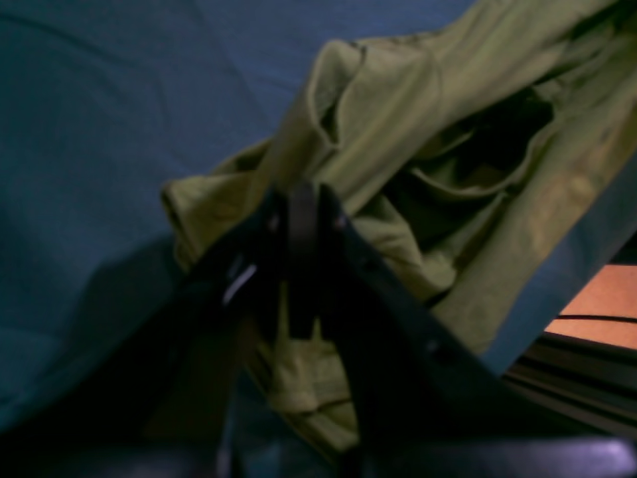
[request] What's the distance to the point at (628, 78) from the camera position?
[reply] It's roughly 25.5 cm from the lens.
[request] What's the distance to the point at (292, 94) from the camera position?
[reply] It's roughly 21.0 cm from the lens.
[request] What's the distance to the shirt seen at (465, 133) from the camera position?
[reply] It's roughly 22.1 cm from the lens.
